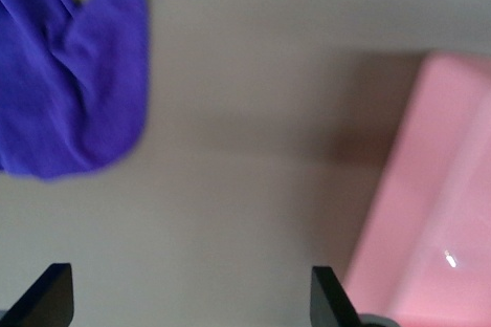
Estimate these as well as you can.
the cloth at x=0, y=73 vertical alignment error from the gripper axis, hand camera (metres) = up: 0.08
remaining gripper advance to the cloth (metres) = 0.17
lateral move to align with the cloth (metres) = left: 0.17
